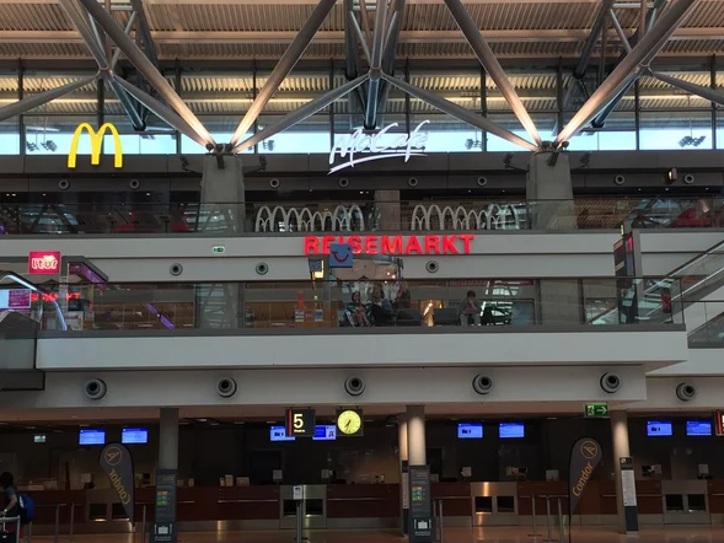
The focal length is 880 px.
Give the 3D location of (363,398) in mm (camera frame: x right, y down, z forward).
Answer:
(20, 2020, 14003)

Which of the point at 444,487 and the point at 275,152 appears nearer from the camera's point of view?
the point at 444,487

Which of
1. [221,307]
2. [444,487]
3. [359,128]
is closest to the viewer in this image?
[221,307]

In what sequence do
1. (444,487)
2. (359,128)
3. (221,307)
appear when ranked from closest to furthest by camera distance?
1. (221,307)
2. (444,487)
3. (359,128)

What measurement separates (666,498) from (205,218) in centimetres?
1287

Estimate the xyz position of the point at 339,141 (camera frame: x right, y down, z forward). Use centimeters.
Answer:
(-65, -378, 2573)

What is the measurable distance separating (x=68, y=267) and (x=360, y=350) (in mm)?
6152

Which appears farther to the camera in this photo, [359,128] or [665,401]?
[359,128]

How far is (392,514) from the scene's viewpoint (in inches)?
782

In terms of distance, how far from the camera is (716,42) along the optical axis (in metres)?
25.9

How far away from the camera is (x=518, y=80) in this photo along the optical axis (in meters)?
26.9

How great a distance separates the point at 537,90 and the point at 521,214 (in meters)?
6.58

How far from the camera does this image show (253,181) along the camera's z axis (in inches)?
1023

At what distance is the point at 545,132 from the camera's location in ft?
87.0

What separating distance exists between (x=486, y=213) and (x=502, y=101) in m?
6.08

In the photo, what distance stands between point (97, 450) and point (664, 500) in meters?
13.9

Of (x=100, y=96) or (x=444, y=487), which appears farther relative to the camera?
(x=100, y=96)

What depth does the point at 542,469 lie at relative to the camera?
22979 mm

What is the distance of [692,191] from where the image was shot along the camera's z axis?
88.7 ft

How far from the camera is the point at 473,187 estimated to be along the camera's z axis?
26.1 m

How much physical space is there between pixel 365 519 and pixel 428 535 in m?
5.77

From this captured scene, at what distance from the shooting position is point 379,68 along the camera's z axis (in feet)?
71.8

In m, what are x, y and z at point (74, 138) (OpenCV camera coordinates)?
(-8.31, -3.85, 25.47)
